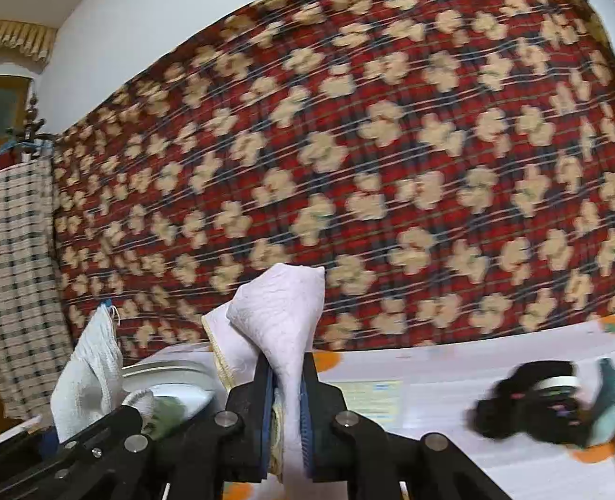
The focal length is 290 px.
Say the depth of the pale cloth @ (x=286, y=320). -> The depth is 10 cm.
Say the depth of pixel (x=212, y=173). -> The depth is 54 cm.
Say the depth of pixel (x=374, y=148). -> The depth is 44 cm.
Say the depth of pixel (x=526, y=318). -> The depth is 41 cm.
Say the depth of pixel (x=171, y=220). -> The depth is 59 cm.
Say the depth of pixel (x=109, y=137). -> The depth is 66 cm.
